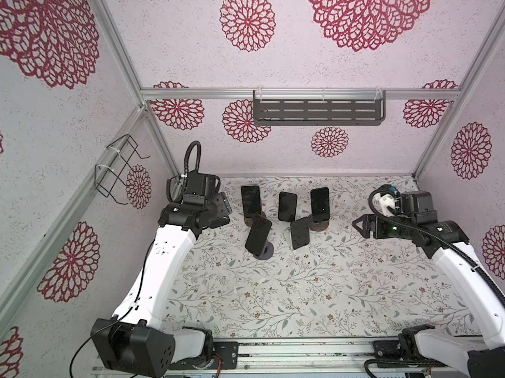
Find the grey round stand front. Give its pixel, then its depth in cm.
(268, 250), 98.4 cm
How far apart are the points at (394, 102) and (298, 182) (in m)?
0.52
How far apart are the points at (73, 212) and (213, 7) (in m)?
0.69
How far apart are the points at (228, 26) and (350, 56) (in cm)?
41.0
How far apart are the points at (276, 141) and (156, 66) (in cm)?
52.0
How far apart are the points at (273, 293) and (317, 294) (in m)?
0.15
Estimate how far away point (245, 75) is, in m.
0.91
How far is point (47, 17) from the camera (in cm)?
59.8
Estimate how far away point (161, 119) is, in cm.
104.3
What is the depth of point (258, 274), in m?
0.92
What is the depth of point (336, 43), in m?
0.84
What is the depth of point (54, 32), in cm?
61.4
